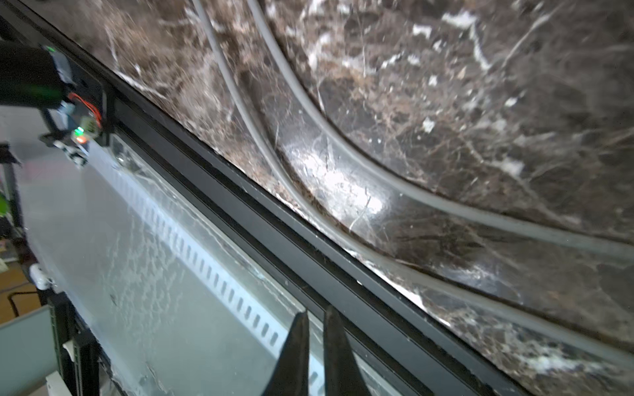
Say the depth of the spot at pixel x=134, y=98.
approx. 22.8 centimeters
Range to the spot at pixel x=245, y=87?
approx. 16.3 centimeters
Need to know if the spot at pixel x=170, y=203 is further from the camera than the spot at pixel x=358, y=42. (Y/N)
Y
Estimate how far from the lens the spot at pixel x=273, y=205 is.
approx. 17.0 centimeters
